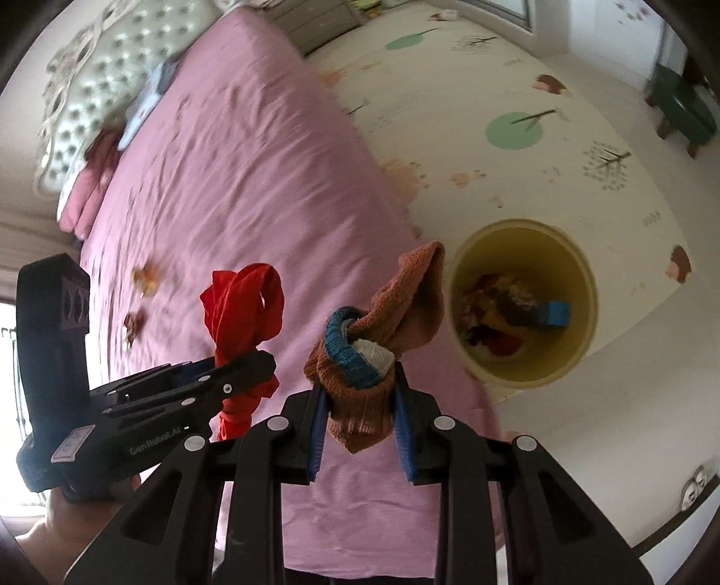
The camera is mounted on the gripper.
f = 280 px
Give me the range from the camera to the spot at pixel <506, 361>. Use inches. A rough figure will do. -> ~23 inches
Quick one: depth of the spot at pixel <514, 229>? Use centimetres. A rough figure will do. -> ~41 centimetres
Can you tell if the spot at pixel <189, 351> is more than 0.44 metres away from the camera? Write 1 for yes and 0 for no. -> 0
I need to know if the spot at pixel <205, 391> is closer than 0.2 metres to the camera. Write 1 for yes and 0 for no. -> 1
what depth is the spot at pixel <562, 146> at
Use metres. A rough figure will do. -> ~0.57 metres
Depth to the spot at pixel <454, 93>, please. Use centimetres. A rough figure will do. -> ~73 centimetres
